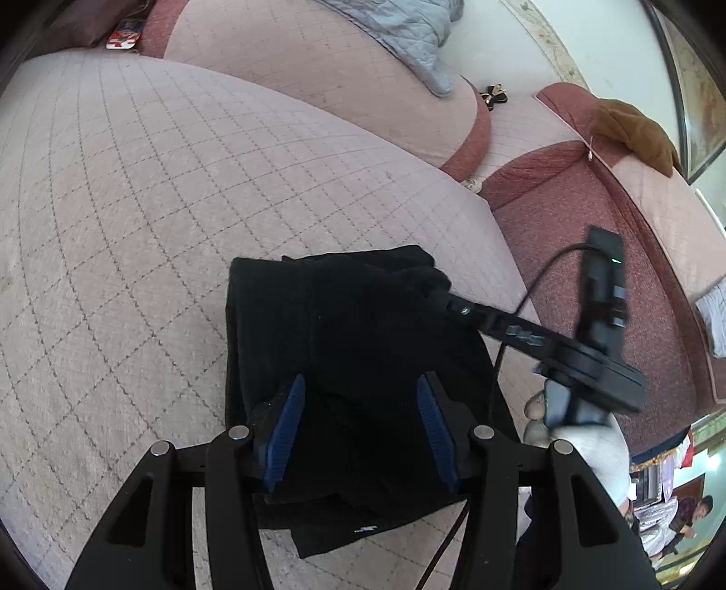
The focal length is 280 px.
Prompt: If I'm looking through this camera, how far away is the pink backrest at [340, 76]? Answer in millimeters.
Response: 370 millimeters

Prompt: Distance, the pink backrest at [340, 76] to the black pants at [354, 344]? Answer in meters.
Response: 0.479 meters

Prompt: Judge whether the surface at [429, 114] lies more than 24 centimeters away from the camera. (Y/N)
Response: Y

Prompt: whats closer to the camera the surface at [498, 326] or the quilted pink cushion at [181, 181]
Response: the surface at [498, 326]

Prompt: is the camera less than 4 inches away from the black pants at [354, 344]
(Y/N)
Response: N

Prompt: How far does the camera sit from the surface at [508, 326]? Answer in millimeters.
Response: 143 millimeters

